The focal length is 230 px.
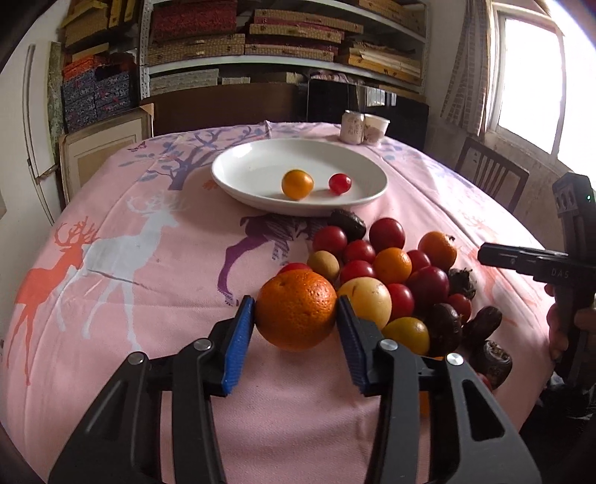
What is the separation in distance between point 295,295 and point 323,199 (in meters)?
0.209

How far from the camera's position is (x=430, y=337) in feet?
0.418

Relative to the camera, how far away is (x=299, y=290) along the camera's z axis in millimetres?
112

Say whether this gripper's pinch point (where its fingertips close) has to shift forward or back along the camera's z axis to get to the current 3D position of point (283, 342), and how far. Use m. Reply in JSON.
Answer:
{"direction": "back", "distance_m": 0.022}

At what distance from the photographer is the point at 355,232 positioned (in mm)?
215

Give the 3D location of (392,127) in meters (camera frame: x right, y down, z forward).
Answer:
(0.665, -0.797, 1.309)

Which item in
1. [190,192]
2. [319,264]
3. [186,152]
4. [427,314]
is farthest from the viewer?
[186,152]

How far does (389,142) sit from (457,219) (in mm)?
423

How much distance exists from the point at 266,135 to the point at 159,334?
55.4cm

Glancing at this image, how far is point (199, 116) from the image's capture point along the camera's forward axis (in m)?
1.025

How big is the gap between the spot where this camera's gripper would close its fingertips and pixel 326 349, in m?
0.046

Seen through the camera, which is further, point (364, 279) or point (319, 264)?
point (319, 264)

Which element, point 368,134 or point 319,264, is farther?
point 368,134

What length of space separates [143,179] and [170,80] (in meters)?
1.047

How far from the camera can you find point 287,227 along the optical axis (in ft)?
0.832

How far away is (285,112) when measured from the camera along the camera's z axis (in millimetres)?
1163

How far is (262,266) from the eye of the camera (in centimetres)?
20.5

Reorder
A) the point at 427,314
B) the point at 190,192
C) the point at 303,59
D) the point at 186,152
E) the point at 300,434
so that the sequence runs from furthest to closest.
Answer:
1. the point at 303,59
2. the point at 186,152
3. the point at 190,192
4. the point at 427,314
5. the point at 300,434

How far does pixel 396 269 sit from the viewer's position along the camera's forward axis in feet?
0.578

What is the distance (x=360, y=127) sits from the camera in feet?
1.785

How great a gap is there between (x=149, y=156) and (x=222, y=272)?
0.429 m

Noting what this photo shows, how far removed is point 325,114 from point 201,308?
1.300 meters

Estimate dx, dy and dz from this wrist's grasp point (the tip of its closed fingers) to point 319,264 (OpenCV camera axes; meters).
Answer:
(0.020, -0.020, 0.054)

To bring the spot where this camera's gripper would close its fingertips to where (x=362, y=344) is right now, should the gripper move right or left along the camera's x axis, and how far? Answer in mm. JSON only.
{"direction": "right", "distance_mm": 25}

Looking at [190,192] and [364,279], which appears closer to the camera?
[364,279]

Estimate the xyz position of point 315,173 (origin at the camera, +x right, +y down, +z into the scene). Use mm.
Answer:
(34, -119, 365)

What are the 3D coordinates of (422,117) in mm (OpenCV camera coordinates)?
(937, -932, 1294)
